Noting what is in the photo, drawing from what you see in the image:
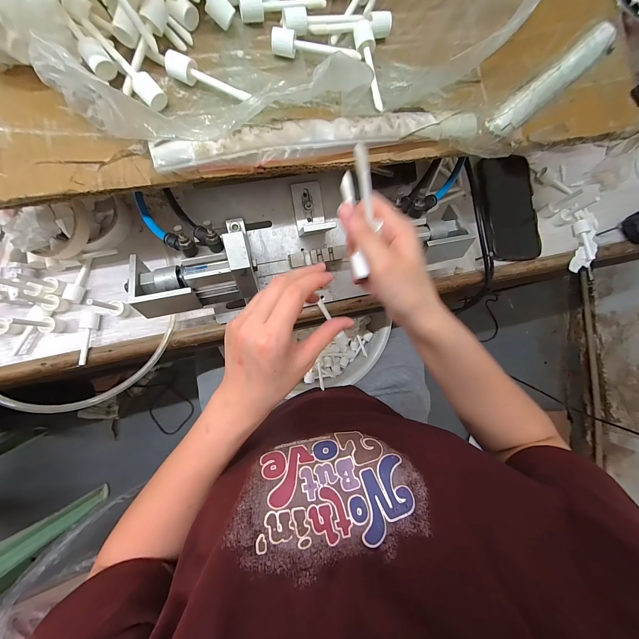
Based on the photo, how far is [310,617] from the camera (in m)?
0.143

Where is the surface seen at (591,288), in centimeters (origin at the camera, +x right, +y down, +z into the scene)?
(119.7, -13.8, 121.3)

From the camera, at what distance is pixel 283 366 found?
21.2 centimetres

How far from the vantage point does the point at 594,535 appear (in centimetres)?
16.6

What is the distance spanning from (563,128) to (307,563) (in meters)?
0.454

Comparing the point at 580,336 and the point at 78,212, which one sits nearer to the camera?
the point at 78,212

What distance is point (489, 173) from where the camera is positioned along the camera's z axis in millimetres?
502

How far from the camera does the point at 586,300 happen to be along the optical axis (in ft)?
4.033

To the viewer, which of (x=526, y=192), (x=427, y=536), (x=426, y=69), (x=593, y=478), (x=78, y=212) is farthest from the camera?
(x=526, y=192)

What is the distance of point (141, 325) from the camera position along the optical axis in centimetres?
36.1

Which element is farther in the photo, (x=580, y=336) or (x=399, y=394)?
(x=580, y=336)

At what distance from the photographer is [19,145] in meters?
0.239

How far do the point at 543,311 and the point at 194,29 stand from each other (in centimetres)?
162.4

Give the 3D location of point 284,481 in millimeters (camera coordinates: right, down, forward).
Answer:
(-27, 123, 210)

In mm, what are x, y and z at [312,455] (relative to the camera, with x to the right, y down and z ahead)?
(-6, 114, 233)

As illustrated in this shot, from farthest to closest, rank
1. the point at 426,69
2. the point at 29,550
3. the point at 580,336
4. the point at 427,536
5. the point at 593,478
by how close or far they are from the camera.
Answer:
the point at 580,336, the point at 29,550, the point at 426,69, the point at 593,478, the point at 427,536

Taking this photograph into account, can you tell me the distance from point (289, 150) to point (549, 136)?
27.4cm

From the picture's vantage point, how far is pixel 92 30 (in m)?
0.227

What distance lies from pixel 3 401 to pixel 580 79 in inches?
27.80

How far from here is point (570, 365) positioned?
4.120 ft

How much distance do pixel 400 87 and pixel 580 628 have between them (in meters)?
0.410

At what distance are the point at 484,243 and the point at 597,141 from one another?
0.473 ft

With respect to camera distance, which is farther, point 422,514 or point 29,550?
point 29,550
